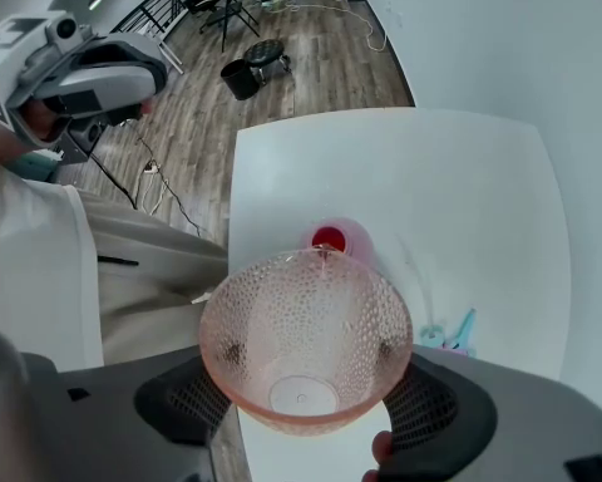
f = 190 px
The range from the camera to point (317, 300) is 4 inches.
The range from the camera to the pink container near (331, 241) is 5 inches.
The range from the camera to the pink dimpled cup near (305, 316) is 4 inches.
The range from the camera to the counter near (463, 182) is 9 inches.
